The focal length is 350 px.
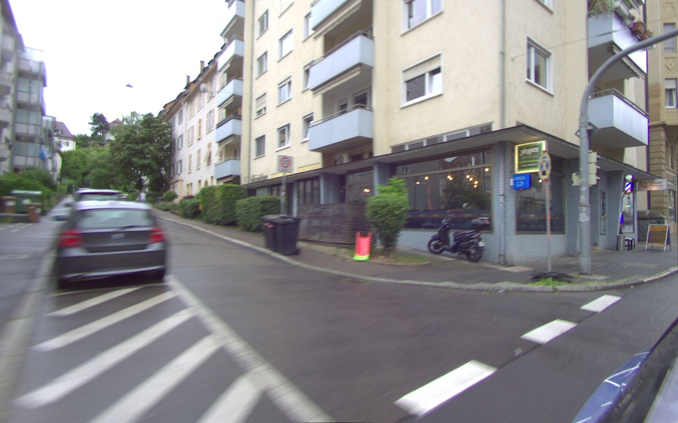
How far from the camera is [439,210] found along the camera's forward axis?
13.6 meters

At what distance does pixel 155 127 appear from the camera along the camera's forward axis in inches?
1740

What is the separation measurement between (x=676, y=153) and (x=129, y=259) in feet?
101

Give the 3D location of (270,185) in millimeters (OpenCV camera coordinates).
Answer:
(-4020, -1316, 22093)

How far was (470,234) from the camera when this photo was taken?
996 cm

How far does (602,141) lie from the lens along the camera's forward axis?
13.6 metres

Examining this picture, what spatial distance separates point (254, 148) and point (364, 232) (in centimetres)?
1508

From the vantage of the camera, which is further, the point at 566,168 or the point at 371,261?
the point at 566,168

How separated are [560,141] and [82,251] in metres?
11.6

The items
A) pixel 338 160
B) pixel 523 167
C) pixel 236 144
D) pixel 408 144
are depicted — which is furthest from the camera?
pixel 236 144

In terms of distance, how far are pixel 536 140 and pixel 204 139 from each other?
31.1m

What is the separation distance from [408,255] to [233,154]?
70.4 ft

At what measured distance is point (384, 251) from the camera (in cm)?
1014

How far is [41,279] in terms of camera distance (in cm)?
610

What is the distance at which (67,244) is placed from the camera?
5.35 metres

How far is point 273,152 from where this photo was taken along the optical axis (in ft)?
72.1

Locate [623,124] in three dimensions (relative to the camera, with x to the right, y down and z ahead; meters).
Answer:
(9.63, -2.68, 11.68)

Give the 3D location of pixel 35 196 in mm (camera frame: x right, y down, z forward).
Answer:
(-17341, -634, 20340)

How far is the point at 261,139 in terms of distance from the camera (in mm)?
23981

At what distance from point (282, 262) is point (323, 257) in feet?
4.09

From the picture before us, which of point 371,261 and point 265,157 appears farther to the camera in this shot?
point 265,157

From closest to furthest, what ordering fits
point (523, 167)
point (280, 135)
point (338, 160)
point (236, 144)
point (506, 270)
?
point (506, 270) < point (523, 167) < point (338, 160) < point (280, 135) < point (236, 144)

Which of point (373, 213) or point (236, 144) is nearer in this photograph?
point (373, 213)
